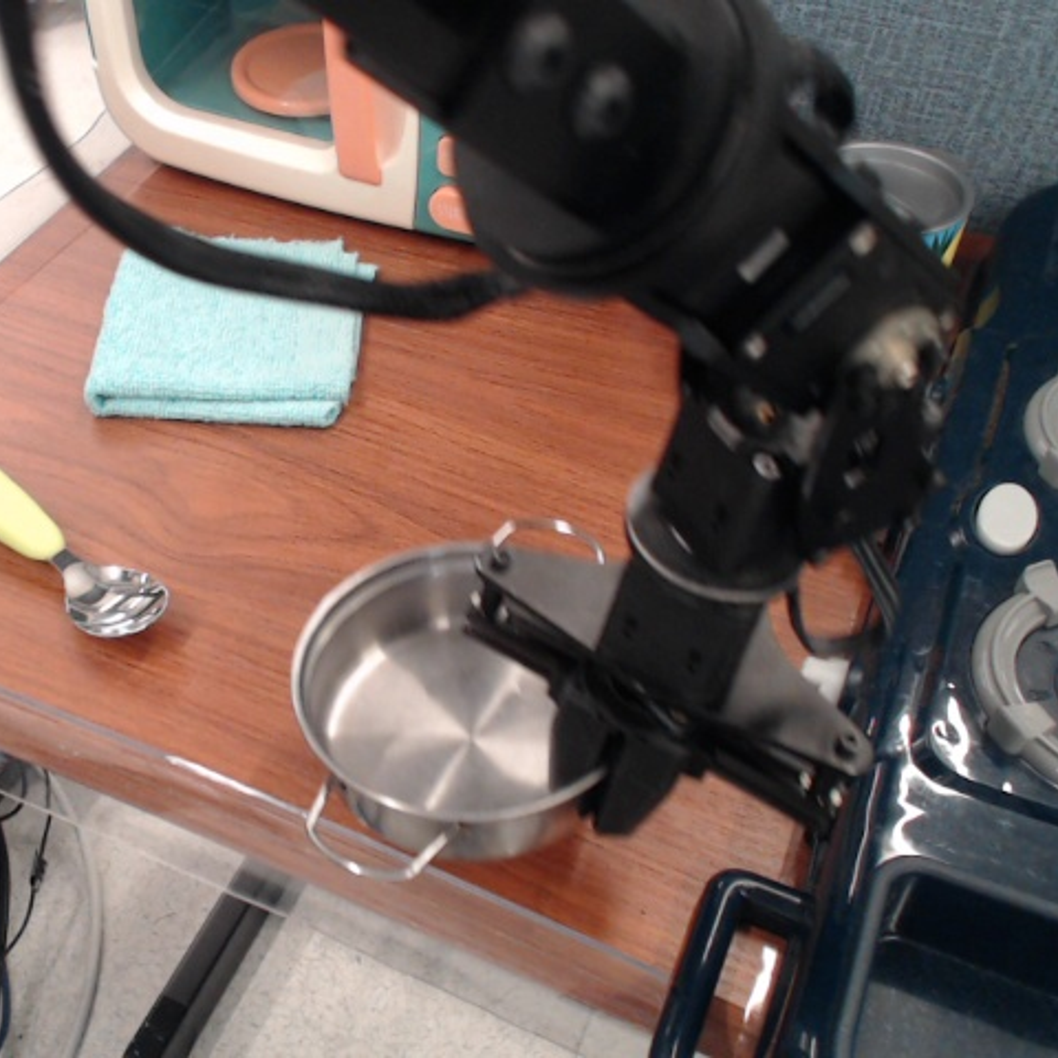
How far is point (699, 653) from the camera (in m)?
0.30
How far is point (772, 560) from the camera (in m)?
0.29
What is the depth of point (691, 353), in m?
0.27
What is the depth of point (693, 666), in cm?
30.9
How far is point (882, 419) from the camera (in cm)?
24.3
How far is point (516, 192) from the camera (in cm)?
17.7
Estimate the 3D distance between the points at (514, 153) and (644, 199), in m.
0.02
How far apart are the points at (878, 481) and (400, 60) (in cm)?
15.2
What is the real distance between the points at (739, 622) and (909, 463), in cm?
5.2
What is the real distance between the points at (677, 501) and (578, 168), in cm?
13.6
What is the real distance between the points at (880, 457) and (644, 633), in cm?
7.6
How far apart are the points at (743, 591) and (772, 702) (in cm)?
5.0
